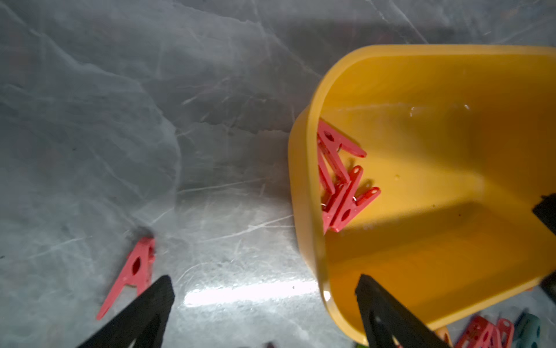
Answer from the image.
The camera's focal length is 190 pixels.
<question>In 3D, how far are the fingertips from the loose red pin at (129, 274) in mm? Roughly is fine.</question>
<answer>101 millimeters</answer>
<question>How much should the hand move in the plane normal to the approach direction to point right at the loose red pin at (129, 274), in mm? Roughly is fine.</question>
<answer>94 millimeters to the left and 27 millimeters down</answer>
